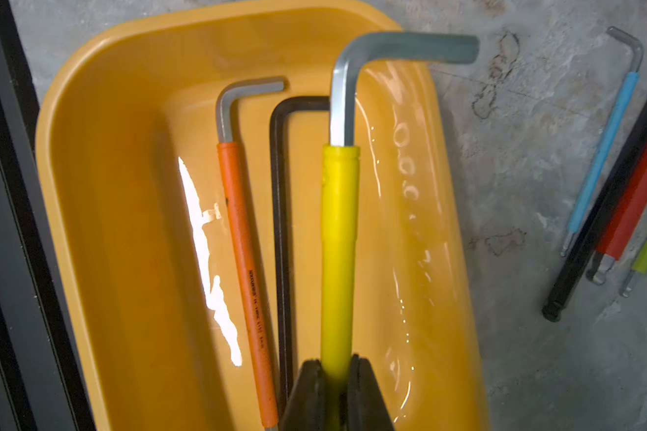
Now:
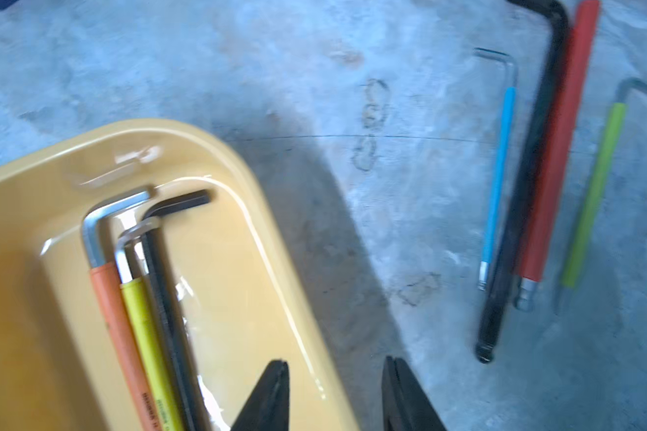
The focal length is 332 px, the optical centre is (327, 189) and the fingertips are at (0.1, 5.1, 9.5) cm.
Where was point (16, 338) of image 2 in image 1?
[144, 190]
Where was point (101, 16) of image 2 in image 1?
out of view
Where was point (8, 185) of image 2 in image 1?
[175, 34]
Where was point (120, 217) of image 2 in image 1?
[249, 103]
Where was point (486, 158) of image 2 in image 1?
[593, 135]
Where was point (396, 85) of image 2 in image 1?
[528, 43]
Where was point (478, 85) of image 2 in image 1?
[603, 63]
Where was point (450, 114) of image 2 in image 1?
[570, 85]
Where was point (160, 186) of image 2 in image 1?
[293, 82]
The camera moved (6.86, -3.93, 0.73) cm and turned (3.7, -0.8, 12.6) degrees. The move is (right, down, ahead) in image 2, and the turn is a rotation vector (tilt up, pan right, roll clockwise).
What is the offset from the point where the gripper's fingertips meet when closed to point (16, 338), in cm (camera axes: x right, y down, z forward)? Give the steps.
In image 1: (144, 190)
Lens distortion: small
Without the rotation = (144, 190) rotated by (-3.7, 0.8, -12.6) degrees = (156, 251)
Shift in x = 156 − 16 = 140 px
Pixels from centre = 156 − 327 = -171 px
Depth = (focal length × move right − pixels from centre × move ahead) / shift = (332 × 6.86 − (-171) × 0.73) / 140 = (2277.52 − (-124.83)) / 140 = 2402.35 / 140 = 17.2 cm
Right of the camera ≈ -16.2 cm
Down from the camera ≈ 7.2 cm
Offset = (right, down, depth) − fingertips = (-16.2, 7.2, 17.2) − (0.1, 5.1, 9.5) = (-16.3, 2.1, 7.7) cm
If I closed now, would that point be between the fingertips? no
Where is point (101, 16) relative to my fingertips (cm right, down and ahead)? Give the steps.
In image 1: out of view, so can't triangulate
Depth by eye ≈ 19.8 cm
Right of the camera ≈ -13.6 cm
Down from the camera ≈ -9.6 cm
Offset = (right, down, depth) − fingertips = (-13.6, -9.6, 19.8) − (0.1, 5.1, 9.5) = (-13.7, -14.7, 10.3) cm
If I closed now, would that point be between the fingertips? no
